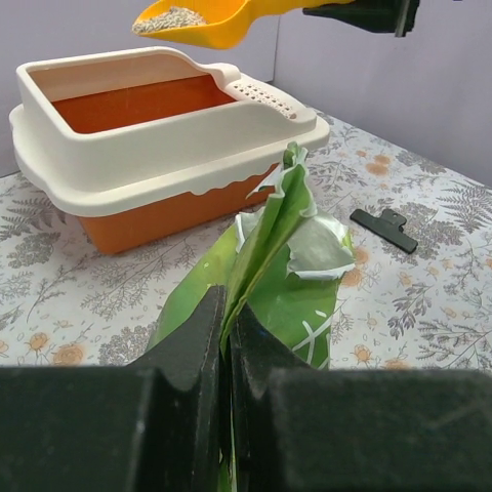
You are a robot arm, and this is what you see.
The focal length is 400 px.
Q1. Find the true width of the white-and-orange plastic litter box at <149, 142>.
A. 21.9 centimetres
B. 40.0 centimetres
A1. B

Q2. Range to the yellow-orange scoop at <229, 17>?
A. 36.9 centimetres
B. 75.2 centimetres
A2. A

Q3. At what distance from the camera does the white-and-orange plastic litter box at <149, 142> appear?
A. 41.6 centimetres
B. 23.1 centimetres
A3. A

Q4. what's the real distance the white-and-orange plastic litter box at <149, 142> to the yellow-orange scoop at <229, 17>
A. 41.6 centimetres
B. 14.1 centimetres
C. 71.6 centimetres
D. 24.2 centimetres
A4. B

